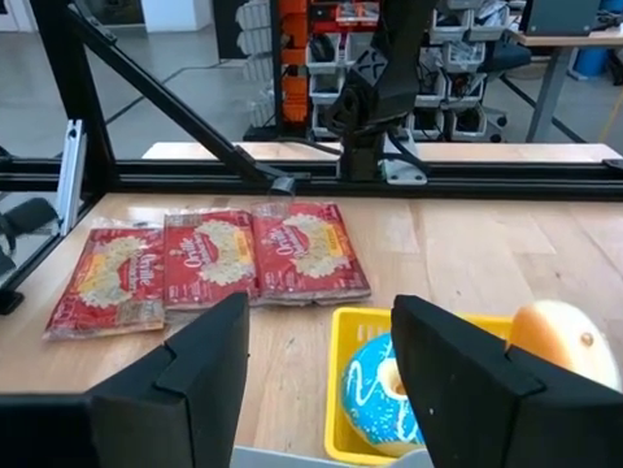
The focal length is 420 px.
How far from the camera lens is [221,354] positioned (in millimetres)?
73

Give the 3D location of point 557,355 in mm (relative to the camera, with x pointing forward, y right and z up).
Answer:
(218, 122, -61)

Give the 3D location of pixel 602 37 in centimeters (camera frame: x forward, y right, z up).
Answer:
(171.6, 112.9, 76.6)

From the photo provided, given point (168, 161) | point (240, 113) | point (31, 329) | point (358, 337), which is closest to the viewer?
point (358, 337)

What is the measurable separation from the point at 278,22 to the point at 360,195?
2017 mm

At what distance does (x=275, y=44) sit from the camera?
2295 millimetres

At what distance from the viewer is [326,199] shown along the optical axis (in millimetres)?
544

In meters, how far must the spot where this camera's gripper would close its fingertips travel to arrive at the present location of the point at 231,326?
0.033

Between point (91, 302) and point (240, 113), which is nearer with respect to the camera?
point (91, 302)

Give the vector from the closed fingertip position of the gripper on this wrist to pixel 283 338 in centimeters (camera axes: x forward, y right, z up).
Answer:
(24.4, -2.6, -6.9)

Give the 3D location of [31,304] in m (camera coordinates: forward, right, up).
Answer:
(0.383, -0.271, -0.069)

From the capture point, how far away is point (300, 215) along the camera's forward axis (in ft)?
1.591

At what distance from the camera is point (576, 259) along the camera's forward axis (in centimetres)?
44.1

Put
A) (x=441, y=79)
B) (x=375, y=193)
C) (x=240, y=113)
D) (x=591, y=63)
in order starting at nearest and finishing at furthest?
(x=375, y=193) < (x=441, y=79) < (x=240, y=113) < (x=591, y=63)

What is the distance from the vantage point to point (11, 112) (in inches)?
121.52

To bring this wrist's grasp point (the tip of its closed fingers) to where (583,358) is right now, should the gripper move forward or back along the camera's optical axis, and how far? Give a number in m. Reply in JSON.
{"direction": "forward", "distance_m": 0.100}

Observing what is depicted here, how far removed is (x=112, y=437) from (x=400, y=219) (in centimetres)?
48.5

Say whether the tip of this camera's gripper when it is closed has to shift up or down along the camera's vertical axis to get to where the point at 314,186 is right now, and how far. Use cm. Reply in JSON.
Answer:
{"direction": "up", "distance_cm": 8.0}

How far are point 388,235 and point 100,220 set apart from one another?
335 millimetres

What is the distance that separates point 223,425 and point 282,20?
2.473 meters

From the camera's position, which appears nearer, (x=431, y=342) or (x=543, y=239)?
(x=431, y=342)

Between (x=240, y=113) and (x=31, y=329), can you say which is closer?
(x=31, y=329)

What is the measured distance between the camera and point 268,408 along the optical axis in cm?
29.8

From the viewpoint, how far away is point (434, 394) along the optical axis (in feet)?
0.278

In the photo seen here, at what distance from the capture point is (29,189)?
578mm

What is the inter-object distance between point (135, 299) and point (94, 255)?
0.093 metres

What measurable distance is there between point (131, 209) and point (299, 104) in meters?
2.002
